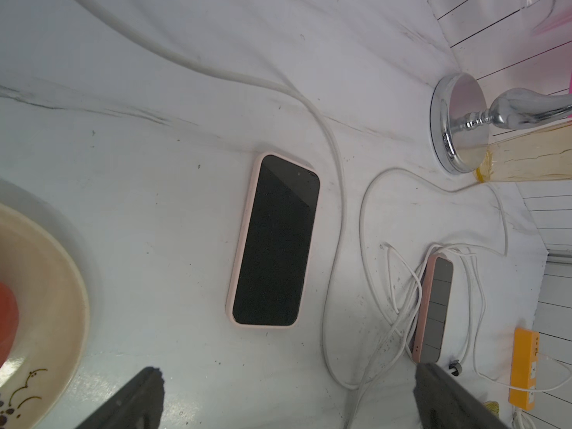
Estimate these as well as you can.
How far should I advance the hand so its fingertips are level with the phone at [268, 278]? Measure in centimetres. ~13.6 cm
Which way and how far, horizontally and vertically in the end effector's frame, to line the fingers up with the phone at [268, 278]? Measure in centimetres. 0.8 cm left and 6.4 cm down
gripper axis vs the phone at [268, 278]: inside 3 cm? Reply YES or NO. NO
